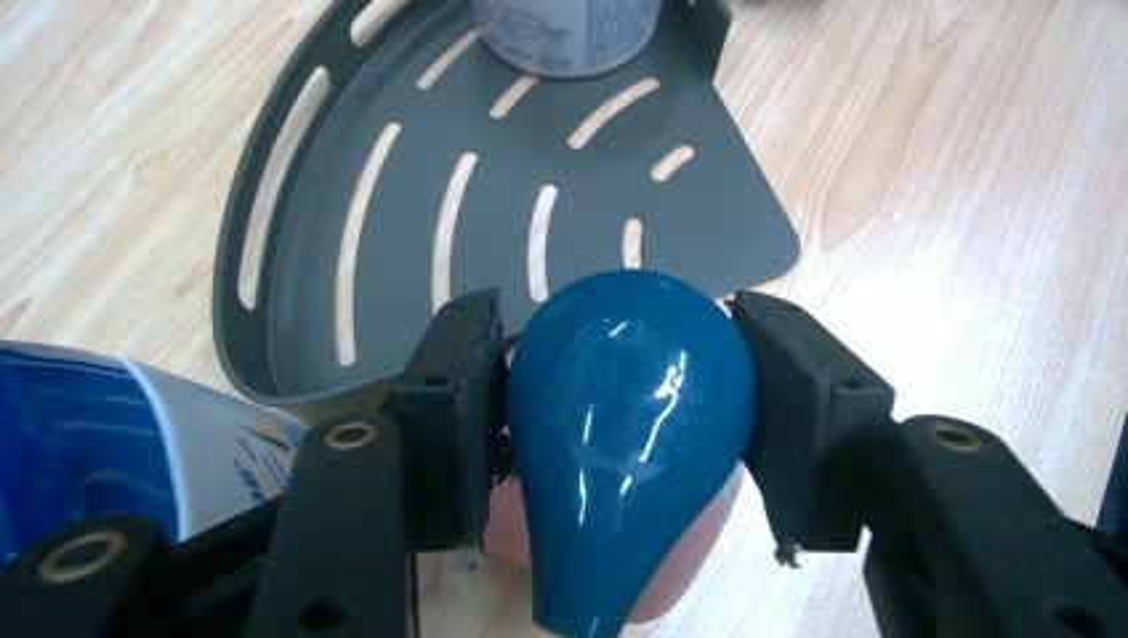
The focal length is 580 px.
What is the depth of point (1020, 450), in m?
0.22
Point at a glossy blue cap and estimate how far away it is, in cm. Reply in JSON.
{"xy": [631, 384], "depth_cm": 7.7}
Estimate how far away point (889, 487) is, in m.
0.07
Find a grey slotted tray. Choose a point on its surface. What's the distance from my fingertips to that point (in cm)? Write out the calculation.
Where the fingertips would meet: at (613, 357), depth ≈ 11.4 cm
Grey slotted tray: at (719, 235), depth ≈ 24.6 cm
Forward = object depth − fingertip depth = 24.6 − 11.4 = 13.2 cm
Right of the fingertips ≈ 5.7 cm
Down from the fingertips ≈ -4.3 cm
Total distance = √(forward² + right² + down²) = √(13.2² + 5.7² + (-4.3)²) = 15.0 cm
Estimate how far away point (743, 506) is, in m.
0.21
